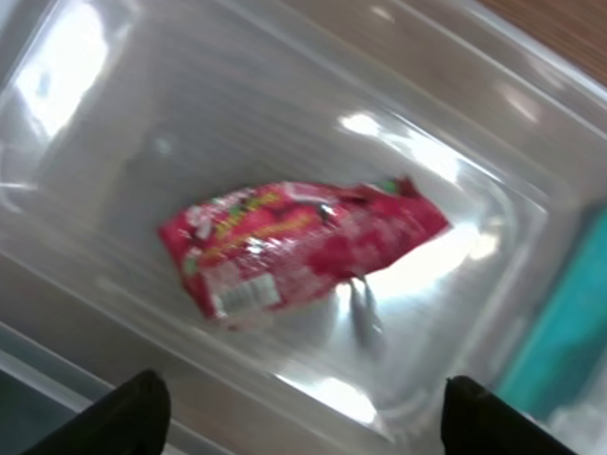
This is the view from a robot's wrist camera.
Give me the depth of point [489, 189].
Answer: Around 25.6 cm.
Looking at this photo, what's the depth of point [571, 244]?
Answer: Around 25.3 cm.
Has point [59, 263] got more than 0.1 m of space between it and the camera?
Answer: Yes.
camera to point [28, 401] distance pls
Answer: Around 24.9 cm.
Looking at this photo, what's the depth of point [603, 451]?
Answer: Around 21.9 cm.
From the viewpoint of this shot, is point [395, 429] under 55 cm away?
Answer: Yes.
